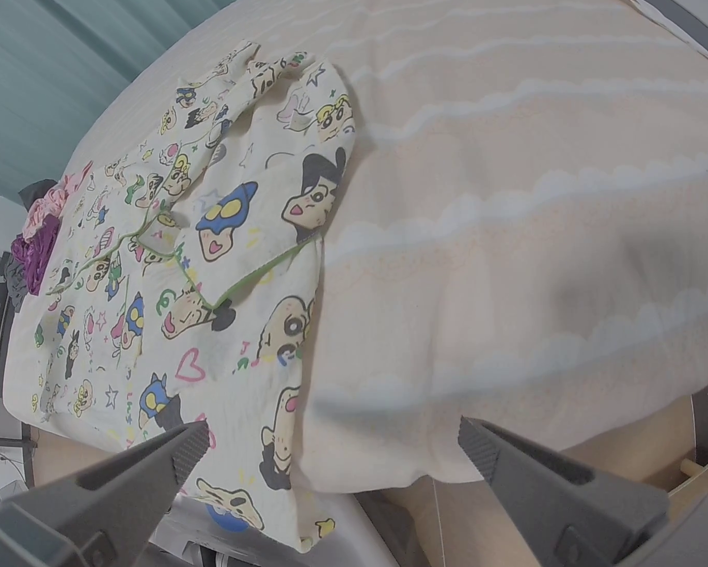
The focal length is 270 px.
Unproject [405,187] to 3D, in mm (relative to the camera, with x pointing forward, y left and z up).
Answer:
(146, -29, 54)

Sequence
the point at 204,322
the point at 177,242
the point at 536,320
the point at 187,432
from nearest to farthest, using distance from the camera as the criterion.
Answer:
the point at 187,432 → the point at 536,320 → the point at 204,322 → the point at 177,242

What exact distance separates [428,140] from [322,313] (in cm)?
12.1

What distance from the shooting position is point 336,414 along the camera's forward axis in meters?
0.122

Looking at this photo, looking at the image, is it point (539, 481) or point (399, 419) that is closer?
point (539, 481)

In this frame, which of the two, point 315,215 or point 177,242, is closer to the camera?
point 315,215

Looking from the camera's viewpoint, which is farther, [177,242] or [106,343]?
[106,343]

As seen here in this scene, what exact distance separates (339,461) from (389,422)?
0.111ft

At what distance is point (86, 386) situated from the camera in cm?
19.8

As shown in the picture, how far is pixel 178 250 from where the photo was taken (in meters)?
0.162

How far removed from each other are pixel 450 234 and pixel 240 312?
0.401ft

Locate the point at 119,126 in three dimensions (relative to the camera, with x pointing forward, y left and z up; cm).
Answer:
(51.3, 64.0, 44.9)

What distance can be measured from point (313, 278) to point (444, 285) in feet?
0.221

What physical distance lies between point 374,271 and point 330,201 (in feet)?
0.159

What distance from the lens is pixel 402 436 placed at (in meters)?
0.111

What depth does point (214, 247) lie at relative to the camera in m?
0.153

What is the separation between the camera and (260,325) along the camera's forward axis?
0.139 metres

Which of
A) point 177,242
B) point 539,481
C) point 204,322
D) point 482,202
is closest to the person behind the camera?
point 539,481

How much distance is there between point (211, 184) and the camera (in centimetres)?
19.9

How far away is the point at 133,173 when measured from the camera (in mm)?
289

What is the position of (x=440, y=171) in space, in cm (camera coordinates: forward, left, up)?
(14.3, -4.9, 6.3)

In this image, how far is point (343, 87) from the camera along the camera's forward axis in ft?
0.572

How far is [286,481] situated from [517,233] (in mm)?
172
